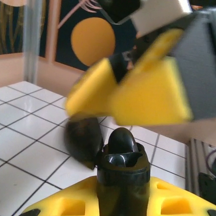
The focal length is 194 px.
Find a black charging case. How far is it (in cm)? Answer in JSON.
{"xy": [123, 190], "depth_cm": 6.4}
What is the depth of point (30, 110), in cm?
62.3
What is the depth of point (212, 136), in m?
0.725
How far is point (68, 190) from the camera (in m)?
0.074
